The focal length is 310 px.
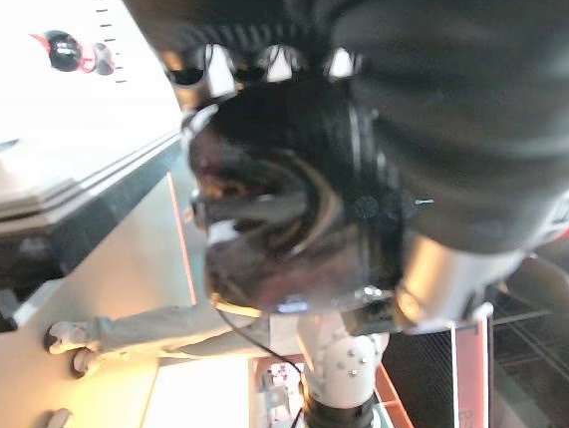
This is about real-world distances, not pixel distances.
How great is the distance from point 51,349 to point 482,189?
131.3 centimetres

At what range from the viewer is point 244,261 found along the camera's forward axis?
0.281 feet

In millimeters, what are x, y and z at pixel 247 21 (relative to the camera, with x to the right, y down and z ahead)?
(-8, -40, 69)

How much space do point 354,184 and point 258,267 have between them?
3.4cm

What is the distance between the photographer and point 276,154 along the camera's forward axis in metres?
0.082

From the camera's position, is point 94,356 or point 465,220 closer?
point 465,220

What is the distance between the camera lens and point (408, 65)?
0.048 m

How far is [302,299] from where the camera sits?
8.5cm

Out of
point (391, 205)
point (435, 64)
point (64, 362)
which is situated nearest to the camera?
point (435, 64)

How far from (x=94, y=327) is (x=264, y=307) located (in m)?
1.252

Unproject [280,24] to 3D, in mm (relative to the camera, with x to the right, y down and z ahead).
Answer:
(-1, -40, 70)

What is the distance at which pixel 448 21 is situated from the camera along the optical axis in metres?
0.042

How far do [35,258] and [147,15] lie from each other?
86mm

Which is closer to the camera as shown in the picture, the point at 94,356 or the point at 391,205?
the point at 391,205

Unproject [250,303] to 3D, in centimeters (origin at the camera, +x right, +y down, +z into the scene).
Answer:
(-1.0, 2.5, 8.7)

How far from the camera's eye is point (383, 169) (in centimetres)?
8.1

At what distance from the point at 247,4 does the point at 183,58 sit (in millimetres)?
34

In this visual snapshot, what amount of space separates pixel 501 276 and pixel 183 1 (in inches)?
3.56

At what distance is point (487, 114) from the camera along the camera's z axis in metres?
0.046

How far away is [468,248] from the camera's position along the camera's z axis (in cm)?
6.4

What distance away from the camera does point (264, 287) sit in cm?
8.5

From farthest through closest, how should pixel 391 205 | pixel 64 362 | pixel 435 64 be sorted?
1. pixel 64 362
2. pixel 391 205
3. pixel 435 64

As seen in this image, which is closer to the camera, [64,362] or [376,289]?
[376,289]
